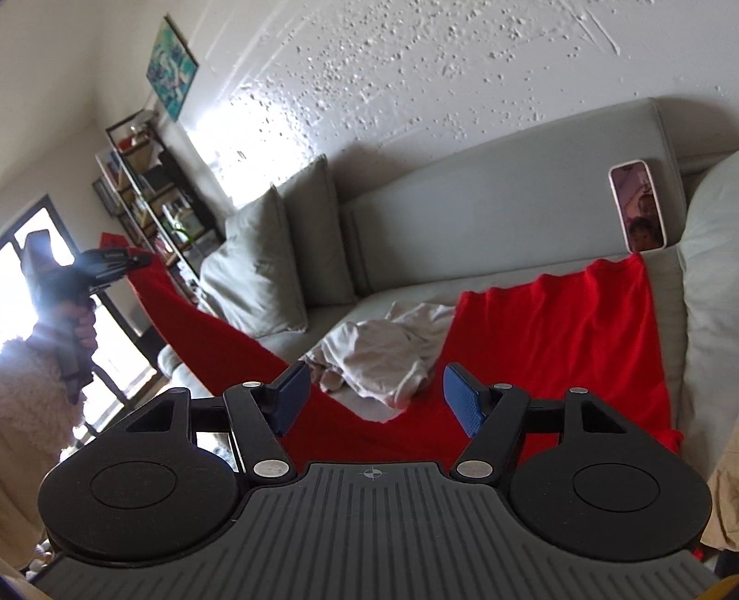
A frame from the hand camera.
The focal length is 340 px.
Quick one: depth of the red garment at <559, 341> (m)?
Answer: I'd estimate 0.450m.
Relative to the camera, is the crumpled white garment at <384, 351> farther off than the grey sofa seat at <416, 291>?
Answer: no
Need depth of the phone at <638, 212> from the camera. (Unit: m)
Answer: I'd estimate 0.472m.
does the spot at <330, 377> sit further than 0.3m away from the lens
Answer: yes
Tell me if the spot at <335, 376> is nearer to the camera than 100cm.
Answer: yes
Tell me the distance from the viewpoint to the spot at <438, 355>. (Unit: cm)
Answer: I'd estimate 59.7cm.
